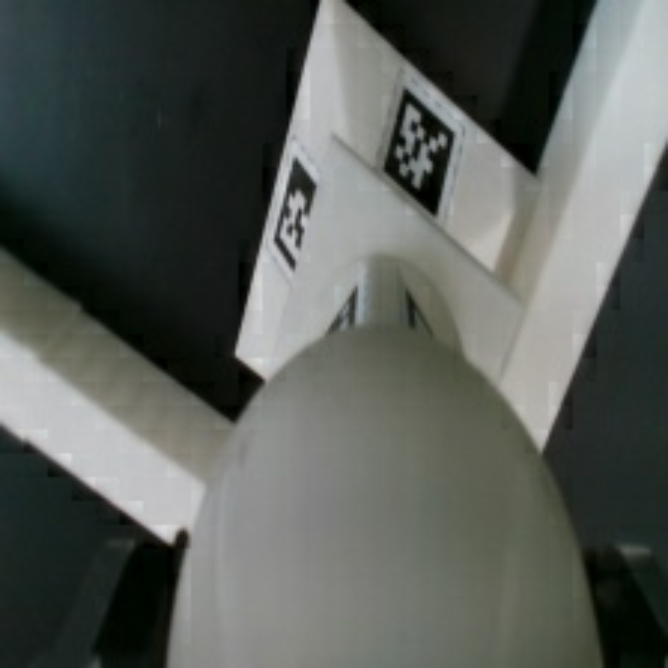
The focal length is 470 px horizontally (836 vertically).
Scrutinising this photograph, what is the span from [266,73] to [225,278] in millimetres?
50

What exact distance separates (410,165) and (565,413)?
0.094m

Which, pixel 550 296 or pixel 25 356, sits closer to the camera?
pixel 550 296

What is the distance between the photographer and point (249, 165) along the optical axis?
18.3cm

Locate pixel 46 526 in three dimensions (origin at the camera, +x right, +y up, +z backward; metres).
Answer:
(-0.138, -0.053, -0.223)

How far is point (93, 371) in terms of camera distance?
0.614ft

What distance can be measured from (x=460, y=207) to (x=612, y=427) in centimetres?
9.2

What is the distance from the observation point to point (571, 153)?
0.155 m

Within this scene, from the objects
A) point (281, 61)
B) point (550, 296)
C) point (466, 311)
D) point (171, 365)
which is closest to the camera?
point (466, 311)

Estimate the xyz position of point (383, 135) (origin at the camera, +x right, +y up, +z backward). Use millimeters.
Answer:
(15, 37, -159)

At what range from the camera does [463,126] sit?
0.540 ft

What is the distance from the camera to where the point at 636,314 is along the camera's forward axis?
0.186m

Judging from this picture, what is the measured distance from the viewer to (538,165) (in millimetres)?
176

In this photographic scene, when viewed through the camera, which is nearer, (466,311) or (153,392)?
(466,311)

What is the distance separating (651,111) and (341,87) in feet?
0.312

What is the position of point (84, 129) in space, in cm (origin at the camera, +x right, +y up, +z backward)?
(-9.9, 4.4, -18.5)

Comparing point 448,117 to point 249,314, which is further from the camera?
point 249,314

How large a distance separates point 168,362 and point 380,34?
0.379 feet

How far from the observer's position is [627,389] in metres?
0.192

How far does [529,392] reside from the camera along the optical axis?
16.2 cm

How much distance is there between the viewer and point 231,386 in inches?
7.98

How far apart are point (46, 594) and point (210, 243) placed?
0.449 feet

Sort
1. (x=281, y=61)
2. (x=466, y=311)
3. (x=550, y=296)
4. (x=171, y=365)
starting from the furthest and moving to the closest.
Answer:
(x=171, y=365) > (x=281, y=61) > (x=550, y=296) > (x=466, y=311)
